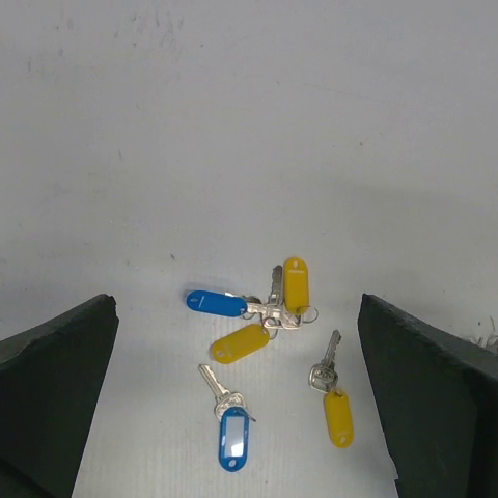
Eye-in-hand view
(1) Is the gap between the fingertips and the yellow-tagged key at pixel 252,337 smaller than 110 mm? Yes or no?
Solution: No
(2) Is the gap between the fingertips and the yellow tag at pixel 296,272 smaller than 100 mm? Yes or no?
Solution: No
